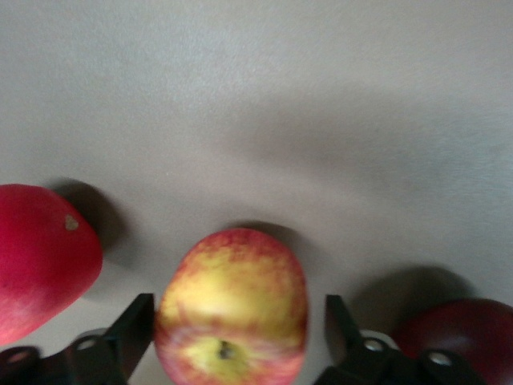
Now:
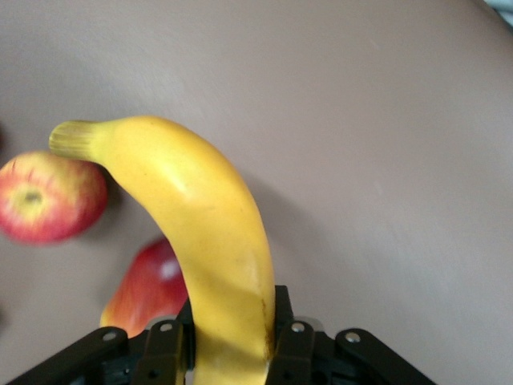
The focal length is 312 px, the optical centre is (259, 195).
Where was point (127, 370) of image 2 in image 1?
on the gripper
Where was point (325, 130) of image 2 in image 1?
out of view
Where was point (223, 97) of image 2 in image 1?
[477, 43]
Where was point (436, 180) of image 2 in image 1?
out of view
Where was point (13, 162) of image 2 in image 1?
[177, 295]
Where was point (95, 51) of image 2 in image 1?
[217, 38]
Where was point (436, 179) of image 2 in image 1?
out of view
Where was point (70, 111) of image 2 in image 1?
[204, 154]
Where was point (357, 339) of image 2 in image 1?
on the gripper
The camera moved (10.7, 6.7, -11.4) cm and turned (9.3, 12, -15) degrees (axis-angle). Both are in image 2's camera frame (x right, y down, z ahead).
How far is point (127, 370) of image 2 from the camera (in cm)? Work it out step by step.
Match in image 1: it moves with the camera, so can't triangulate
Estimated depth: about 10.6 cm
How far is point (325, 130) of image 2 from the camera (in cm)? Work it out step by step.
Match in image 1: out of view, so can't triangulate
Estimated depth: about 28.0 cm
